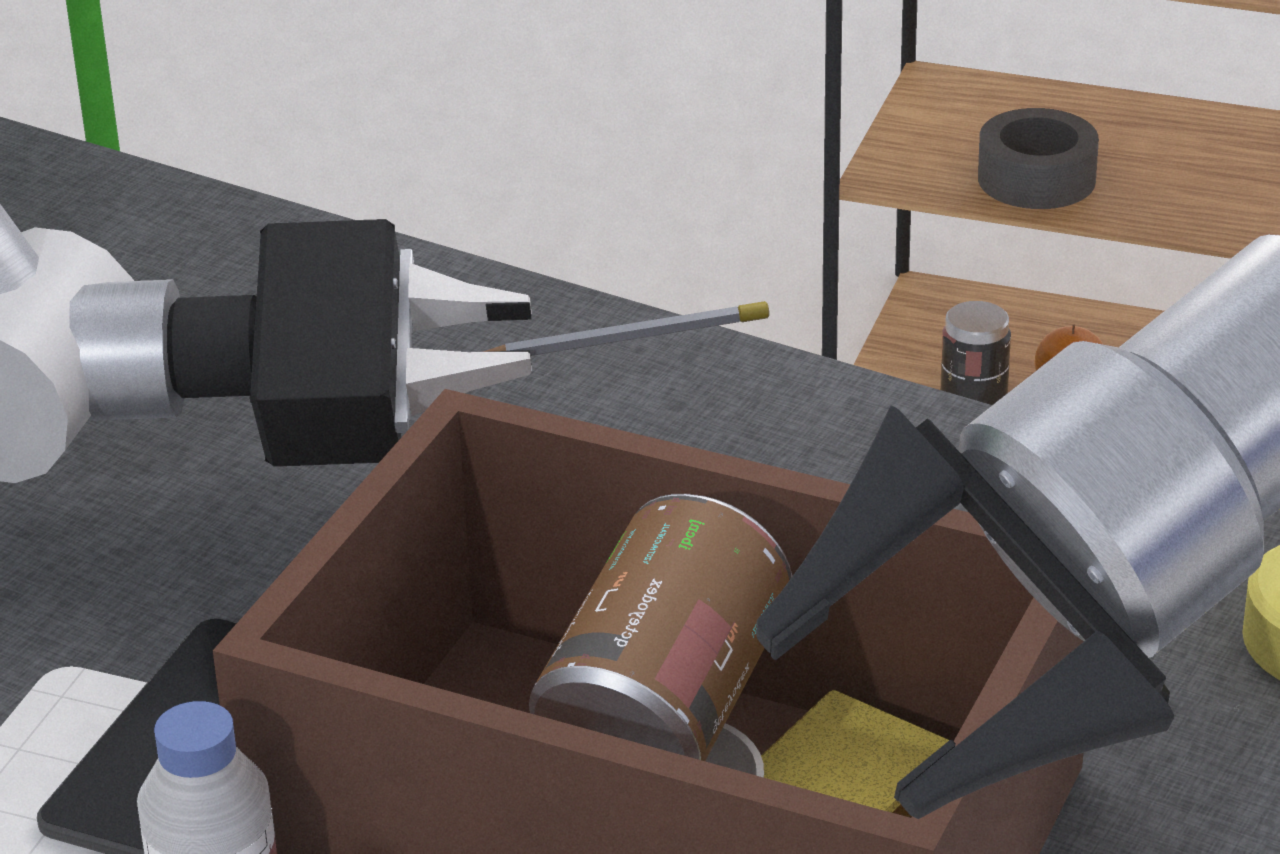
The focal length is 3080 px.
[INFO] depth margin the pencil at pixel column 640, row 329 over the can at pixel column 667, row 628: 0.21 meters
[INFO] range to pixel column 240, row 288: 1.67 meters
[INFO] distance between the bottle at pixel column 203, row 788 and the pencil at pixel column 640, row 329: 0.35 meters
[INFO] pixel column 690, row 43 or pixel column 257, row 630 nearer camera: pixel column 257, row 630
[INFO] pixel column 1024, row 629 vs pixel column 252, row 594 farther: pixel column 252, row 594
